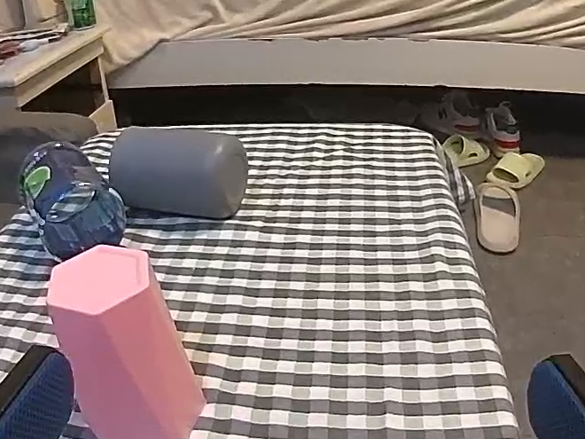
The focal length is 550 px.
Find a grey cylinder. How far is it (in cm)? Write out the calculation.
Pixel: (159, 169)
Opposite edges: (109, 163), (246, 178)
Apparent span = sqrt((246 - 109)^2 + (178 - 163)^2) = 138 px
True span: about 11.5 cm
Depth = focal length * true span / apparent span = 550 * 11.5 / 138 = 45.8 cm
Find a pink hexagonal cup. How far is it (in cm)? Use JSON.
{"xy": [134, 377], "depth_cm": 22.7}
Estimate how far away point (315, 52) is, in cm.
149.6
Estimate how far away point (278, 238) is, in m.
0.421
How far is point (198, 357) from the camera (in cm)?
31.3
